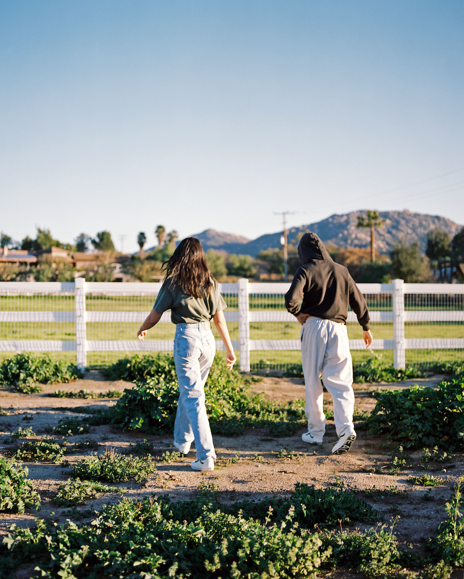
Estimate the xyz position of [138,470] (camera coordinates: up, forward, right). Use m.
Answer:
(-1.51, 4.11, -0.78)

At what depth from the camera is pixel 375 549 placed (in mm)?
2783

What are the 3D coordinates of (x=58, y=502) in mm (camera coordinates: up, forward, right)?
(-1500, 3488, -1221)

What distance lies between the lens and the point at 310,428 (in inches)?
196

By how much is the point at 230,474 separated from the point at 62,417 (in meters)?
2.68

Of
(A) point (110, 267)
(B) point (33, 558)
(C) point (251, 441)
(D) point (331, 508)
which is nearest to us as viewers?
(B) point (33, 558)

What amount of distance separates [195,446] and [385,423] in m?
2.05

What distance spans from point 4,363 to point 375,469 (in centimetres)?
628

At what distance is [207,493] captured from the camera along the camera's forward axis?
365 cm

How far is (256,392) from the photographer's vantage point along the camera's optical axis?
7520 mm

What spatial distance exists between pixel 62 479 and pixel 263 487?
63.8 inches

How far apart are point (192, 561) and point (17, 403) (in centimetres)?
481

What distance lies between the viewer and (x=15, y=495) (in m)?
3.33

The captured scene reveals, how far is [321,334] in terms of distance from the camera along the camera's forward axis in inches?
184

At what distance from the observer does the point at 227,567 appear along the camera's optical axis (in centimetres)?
261

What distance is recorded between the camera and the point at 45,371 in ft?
26.3

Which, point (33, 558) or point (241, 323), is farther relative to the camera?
point (241, 323)

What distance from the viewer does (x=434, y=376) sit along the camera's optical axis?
8.61 m

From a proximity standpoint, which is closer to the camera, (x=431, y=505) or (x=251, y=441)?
(x=431, y=505)

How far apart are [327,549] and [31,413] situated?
4.38m

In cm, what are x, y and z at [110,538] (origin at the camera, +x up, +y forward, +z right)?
(-143, 284, -70)

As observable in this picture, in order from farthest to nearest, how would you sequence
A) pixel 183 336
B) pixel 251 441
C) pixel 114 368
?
pixel 114 368 > pixel 251 441 > pixel 183 336
